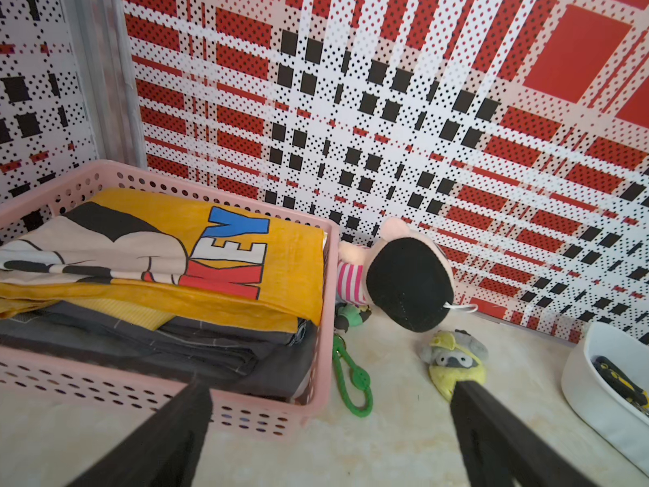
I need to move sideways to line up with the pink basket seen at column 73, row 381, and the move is 19.4 cm to the left.
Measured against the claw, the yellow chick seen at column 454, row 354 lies right.
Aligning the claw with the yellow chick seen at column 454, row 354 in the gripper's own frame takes 14.6 cm to the right and 16.6 cm down.
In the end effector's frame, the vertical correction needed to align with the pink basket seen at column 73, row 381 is 9.4 cm down.
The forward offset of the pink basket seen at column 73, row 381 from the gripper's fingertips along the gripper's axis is 7.7 cm.
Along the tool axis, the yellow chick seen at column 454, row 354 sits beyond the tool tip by 16.5 cm.
